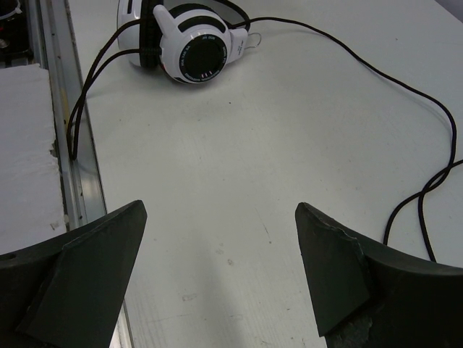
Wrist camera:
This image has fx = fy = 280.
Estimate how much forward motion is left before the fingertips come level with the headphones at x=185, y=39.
0.252 meters.

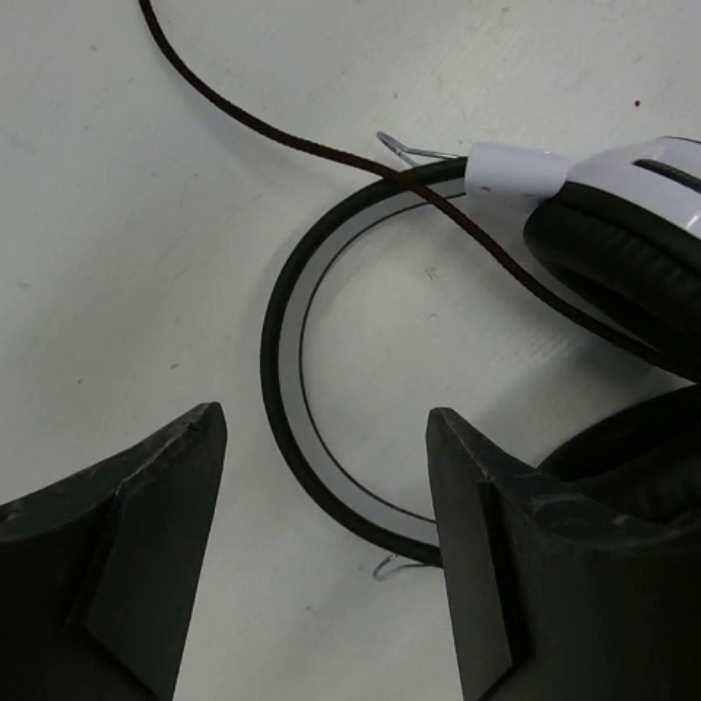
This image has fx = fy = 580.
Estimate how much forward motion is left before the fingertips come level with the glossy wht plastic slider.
0.092 meters.

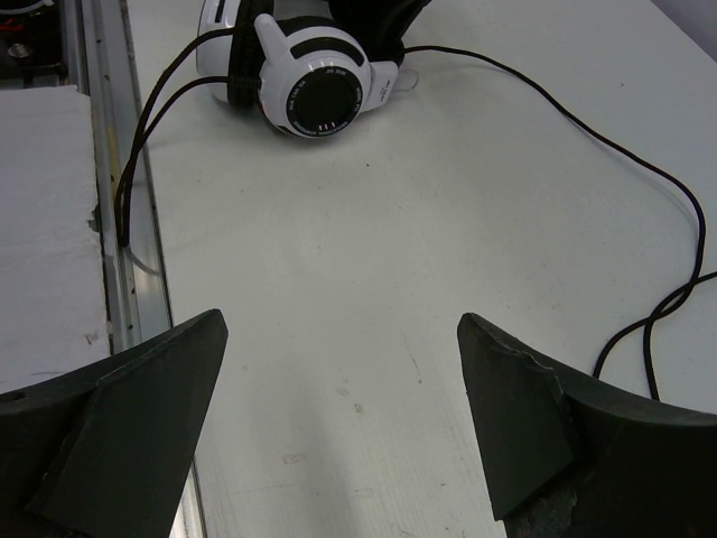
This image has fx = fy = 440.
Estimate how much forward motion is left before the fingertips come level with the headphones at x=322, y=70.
0.253 meters.

